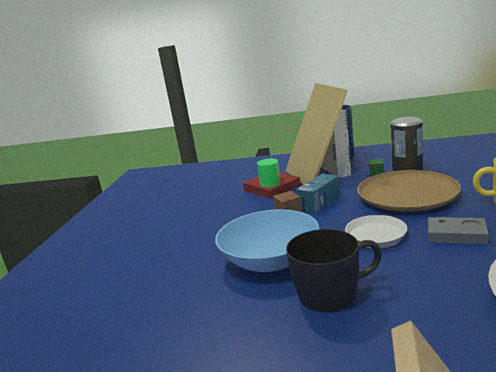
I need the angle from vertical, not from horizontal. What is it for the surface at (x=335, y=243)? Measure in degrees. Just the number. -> 4
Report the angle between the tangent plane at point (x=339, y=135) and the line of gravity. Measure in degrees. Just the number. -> 0
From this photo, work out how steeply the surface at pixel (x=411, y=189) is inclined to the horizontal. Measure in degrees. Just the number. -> 0
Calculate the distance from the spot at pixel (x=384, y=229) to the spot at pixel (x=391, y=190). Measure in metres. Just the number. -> 0.18
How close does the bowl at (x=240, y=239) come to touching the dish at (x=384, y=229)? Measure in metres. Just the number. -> 0.06
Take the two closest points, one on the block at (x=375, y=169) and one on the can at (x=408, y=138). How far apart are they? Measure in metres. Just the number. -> 0.02
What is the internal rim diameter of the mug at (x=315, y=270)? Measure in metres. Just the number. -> 0.09
